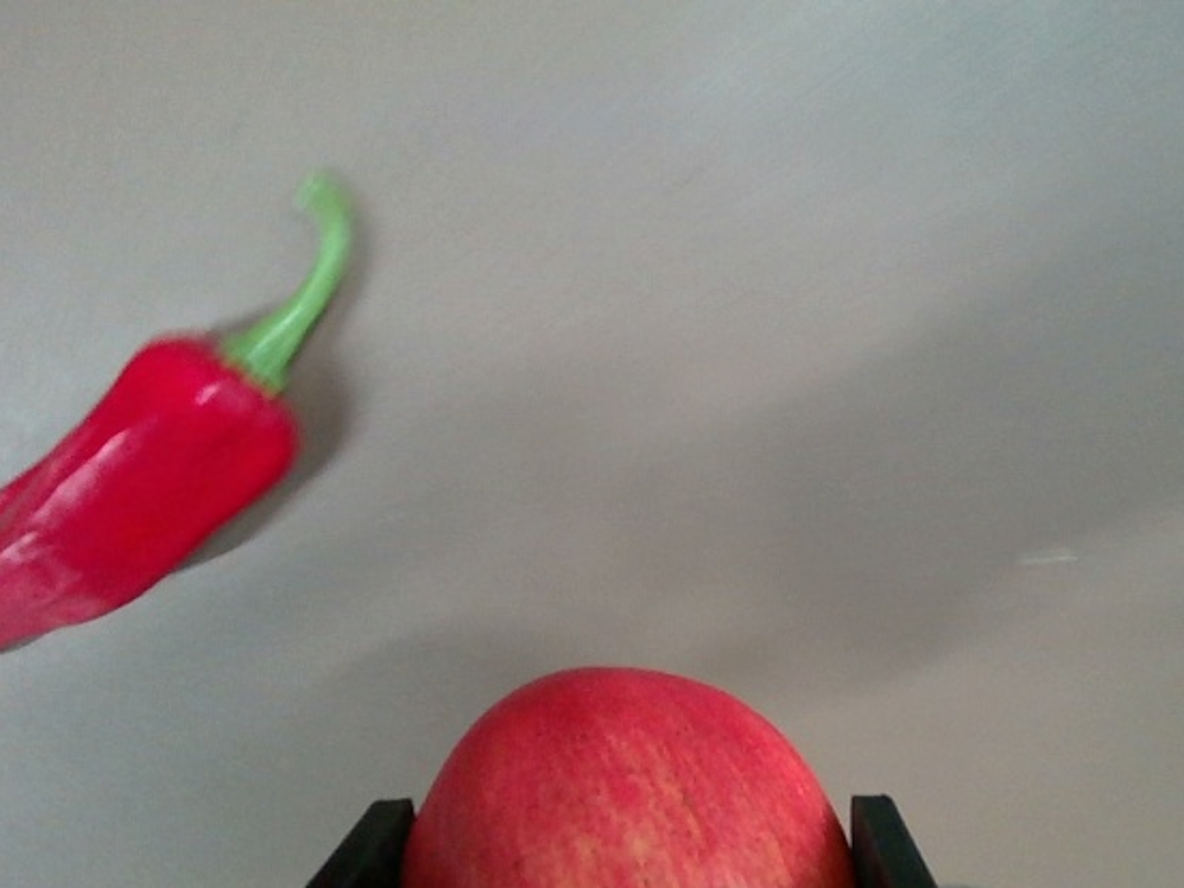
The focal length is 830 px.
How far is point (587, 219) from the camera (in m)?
0.21
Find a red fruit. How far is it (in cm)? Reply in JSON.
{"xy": [628, 856], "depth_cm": 11.5}
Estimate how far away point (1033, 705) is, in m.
0.27
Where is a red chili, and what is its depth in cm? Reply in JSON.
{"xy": [191, 437], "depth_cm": 18.4}
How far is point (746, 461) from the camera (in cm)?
23.2
